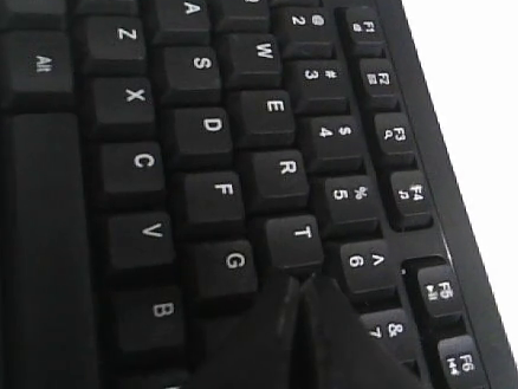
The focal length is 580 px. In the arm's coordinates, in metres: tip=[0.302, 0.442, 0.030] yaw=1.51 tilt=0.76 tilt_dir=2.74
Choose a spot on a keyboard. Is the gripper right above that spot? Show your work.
Keyboard: at (168, 115)
Spot straight below the gripper: (272, 354)
Gap right in the picture ≈ -0.029 m
Gap up in the picture ≈ 0.059 m
Picture right, in the arm's axes = (cos(yaw), sin(yaw)) = (cos(1.51), sin(1.51)) = (0.061, 0.998)
Picture up, in the arm's axes = (-sin(yaw), cos(yaw)) = (-0.998, 0.061)
Move = gap right × picture right + gap up × picture up = -0.029 × (0.061, 0.998) + 0.059 × (-0.998, 0.061) = (-0.061, -0.025) m
Target = tip + move = (0.302, 0.442) + (-0.061, -0.025) = (0.241, 0.417) m
Distance to move = √((-0.061)² + (-0.025)²) = 0.066 m
Lined up (within 0.02 m)? 0.066 ≥ 0.02, so no
